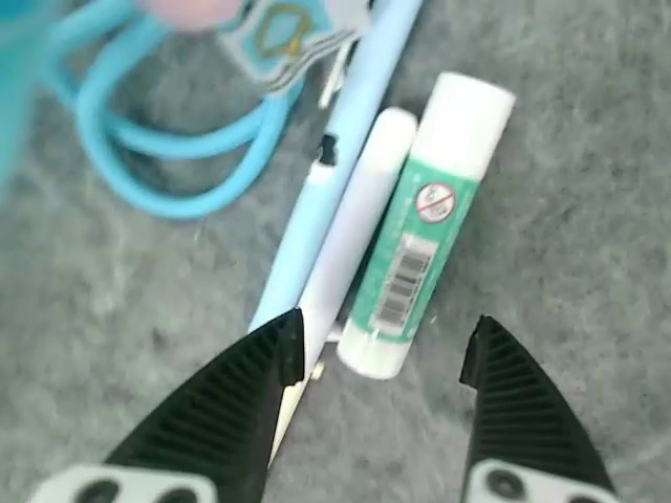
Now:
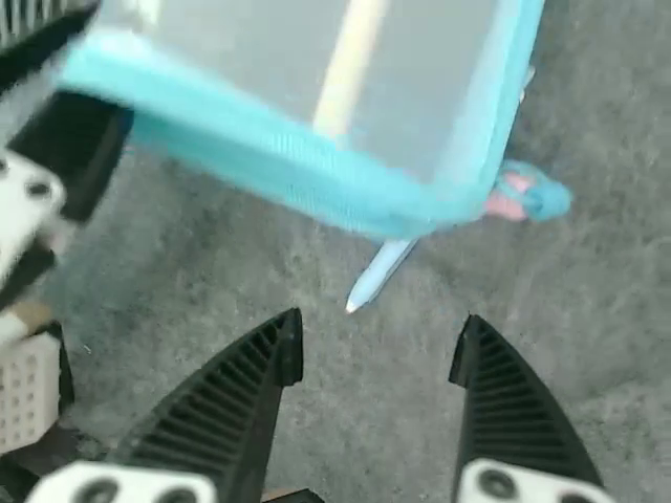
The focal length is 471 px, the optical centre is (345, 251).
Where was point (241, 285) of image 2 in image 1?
[48, 370]
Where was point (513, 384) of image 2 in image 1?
on the gripper
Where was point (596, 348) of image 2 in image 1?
[648, 344]
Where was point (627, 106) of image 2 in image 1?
out of view
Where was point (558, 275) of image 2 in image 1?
[554, 239]
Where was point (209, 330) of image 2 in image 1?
[33, 441]
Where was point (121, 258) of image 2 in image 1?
out of view
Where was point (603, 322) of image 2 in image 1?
[653, 299]
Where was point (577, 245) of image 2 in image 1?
[577, 181]
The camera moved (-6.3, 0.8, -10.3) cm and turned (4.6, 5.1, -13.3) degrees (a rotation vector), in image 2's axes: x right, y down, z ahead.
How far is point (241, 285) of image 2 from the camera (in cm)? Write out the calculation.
Same point in image 1: (48, 370)
Lens distortion: small
Corrected for the turn = (48, 370) rotated by (-4.6, -5.1, 13.3) degrees = (-47, 337)
Parallax in x = -47 - 241 = -288 px
Pixels from centre = -47 - 345 = -392 px
Depth = (focal length * move right - pixels from centre * move ahead) / parallax = (471 * (-6.3) - (-392) * (-10.3)) / (-288) = (-2967.3 - 4037.6) / (-288) = -7004.9 / (-288) = 24.3 cm
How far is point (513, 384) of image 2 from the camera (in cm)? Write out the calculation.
Same point in image 1: it moves with the camera, so can't triangulate
Depth by eye ~ 10.0 cm
